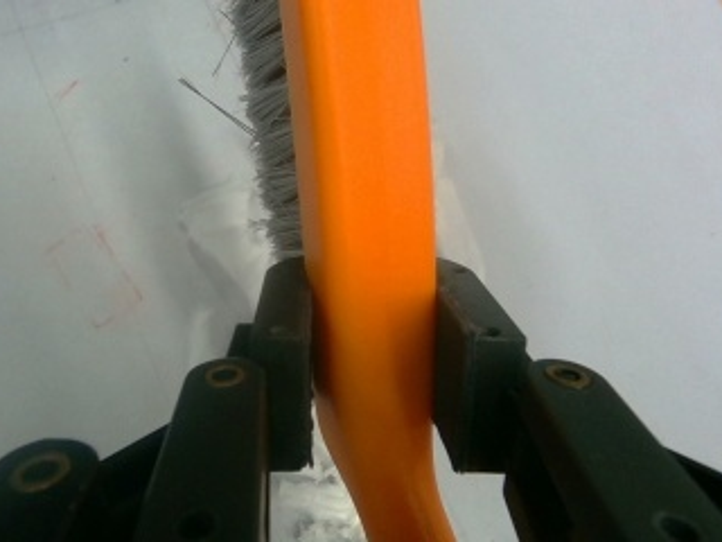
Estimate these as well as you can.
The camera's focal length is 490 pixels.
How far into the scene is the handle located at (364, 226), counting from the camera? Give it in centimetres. It's roughly 8.5 cm from the lens.
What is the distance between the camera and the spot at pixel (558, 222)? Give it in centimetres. 25.9 cm or so.
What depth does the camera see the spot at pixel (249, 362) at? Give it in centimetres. That's 7.3 cm.
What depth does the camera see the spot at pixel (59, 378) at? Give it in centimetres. Approximately 19.5 cm.
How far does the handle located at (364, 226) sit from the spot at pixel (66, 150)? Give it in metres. About 0.199 m, straight-line.
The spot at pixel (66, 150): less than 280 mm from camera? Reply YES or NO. YES
